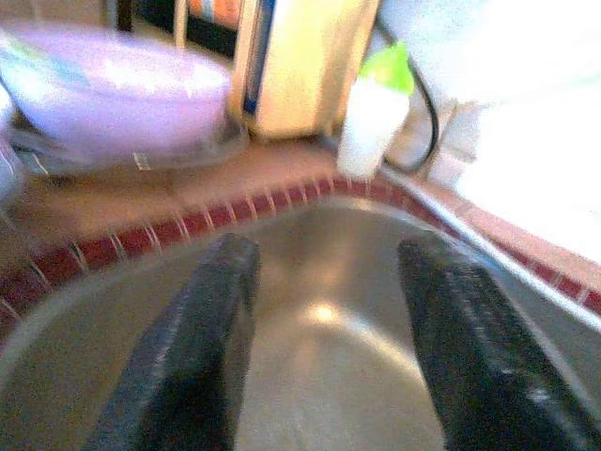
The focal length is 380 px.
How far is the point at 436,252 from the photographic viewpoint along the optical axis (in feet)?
0.27

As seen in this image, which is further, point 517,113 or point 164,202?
point 517,113

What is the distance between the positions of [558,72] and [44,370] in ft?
1.33

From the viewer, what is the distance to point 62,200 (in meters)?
0.21

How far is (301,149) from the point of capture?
373 millimetres

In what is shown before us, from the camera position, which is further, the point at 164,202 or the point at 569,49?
the point at 569,49

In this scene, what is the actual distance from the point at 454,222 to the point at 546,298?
86 mm

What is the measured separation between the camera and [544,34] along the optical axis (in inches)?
12.45

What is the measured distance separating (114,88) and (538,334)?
0.21 meters

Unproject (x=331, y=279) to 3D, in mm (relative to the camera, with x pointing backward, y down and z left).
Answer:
(-359, 56, -30)

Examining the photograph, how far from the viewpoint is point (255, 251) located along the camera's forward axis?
93 millimetres

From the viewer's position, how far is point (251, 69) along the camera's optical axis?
31.1cm

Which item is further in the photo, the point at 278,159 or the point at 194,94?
the point at 278,159

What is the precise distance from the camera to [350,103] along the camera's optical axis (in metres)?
0.32

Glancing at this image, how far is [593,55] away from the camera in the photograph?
11.81 inches

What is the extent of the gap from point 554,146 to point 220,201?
0.959 ft

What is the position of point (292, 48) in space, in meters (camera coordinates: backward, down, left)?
(-0.300, -0.137, 0.006)

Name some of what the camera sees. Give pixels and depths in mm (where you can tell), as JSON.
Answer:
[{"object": "cream-coloured appliance", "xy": [300, 61], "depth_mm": 312}, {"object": "green cap", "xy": [387, 69], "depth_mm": 304}, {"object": "purple bowl", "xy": [113, 80]}]
